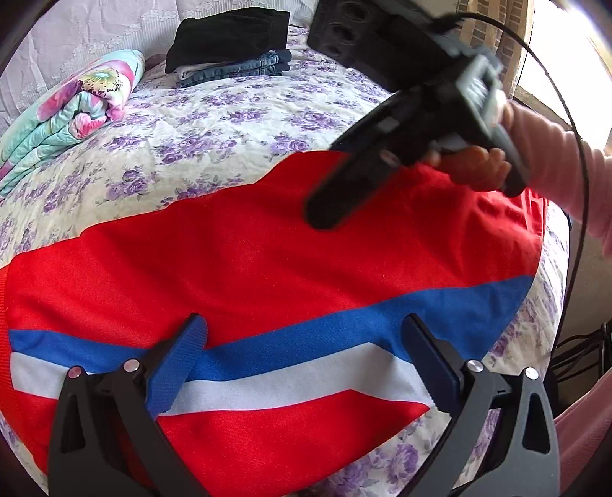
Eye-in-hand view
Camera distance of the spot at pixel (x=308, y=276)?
11.8 cm
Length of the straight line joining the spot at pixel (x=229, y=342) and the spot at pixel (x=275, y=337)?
2.1 cm
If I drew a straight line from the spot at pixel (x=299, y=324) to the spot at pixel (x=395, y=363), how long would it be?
5.0 cm
